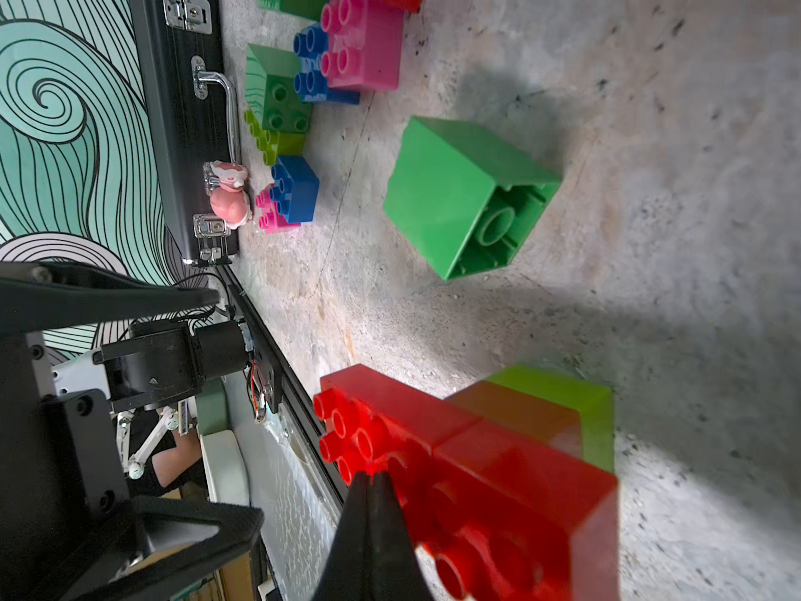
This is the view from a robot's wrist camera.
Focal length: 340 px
How far should the end effector advance along its axis to be level with the green brick @ (471,193) in centimetres? Just the number. 2.8
Tell me the horizontal and vertical moves to align the end effector with the green brick @ (471,193). Use centimetres. right by 2.7; up by 7.1
